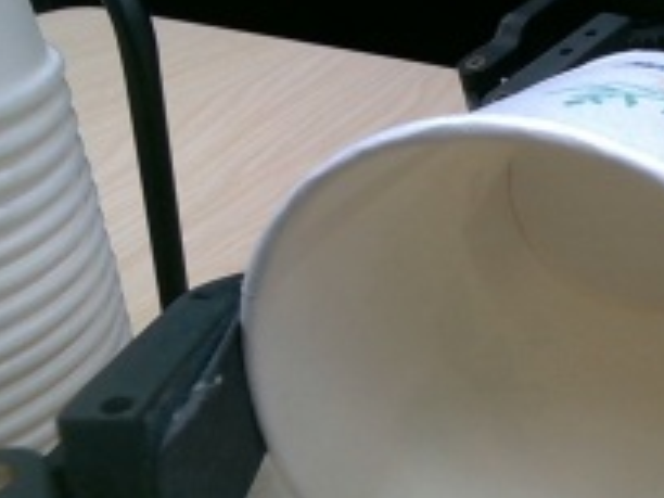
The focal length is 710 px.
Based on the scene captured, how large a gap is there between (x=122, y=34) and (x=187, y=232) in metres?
0.176

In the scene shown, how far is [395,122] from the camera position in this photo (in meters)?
0.425

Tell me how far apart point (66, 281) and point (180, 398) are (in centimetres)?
7.2

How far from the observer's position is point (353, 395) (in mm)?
92

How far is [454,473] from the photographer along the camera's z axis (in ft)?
0.311

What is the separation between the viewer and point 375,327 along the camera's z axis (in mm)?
96

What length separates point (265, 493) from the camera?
0.190 metres

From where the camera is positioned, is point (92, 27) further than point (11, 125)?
Yes

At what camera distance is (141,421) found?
0.224 ft

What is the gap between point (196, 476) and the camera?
75 mm

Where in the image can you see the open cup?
(554, 366)

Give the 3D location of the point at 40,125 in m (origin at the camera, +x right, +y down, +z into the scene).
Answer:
(-0.047, -0.020, 0.128)

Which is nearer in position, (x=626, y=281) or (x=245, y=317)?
(x=245, y=317)

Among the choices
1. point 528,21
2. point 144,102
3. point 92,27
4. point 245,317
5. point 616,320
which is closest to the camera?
point 245,317

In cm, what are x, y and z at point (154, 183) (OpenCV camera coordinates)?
(-3.5, -1.3, 15.3)

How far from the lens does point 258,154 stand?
0.380 m

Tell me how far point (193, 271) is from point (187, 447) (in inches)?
8.45

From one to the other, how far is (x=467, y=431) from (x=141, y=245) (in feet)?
0.734
